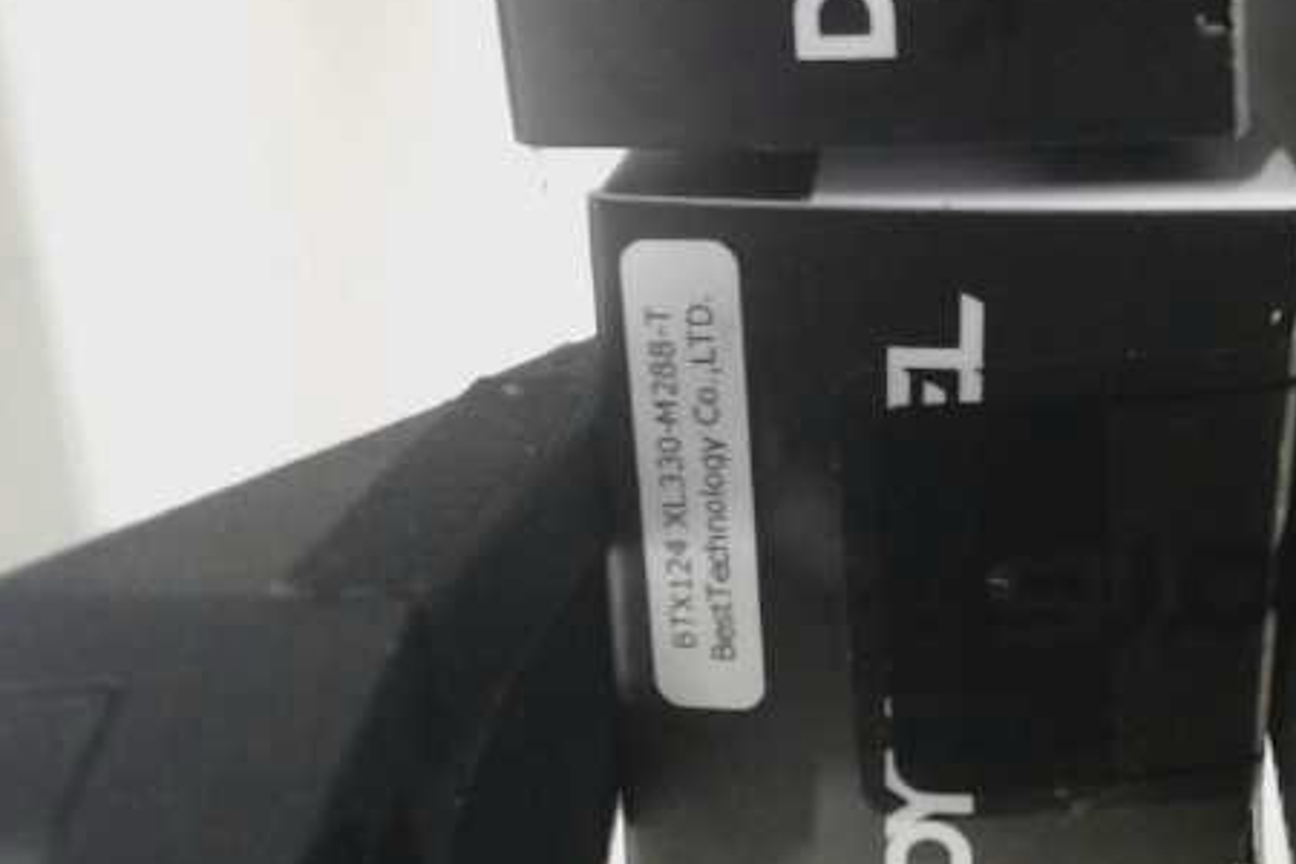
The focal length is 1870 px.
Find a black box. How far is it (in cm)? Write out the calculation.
Pixel: (946, 447)
Endpoints: (620, 522), (1277, 522)
Apparent size = 1277 - 620 = 657 px
Actual size ≈ 4.4 cm
Depth = focal length × actual size / apparent size = 1870 × 4.4 / 657 = 12.5 cm
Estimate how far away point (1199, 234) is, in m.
0.113
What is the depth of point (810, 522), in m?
0.124
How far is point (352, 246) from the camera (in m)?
0.184
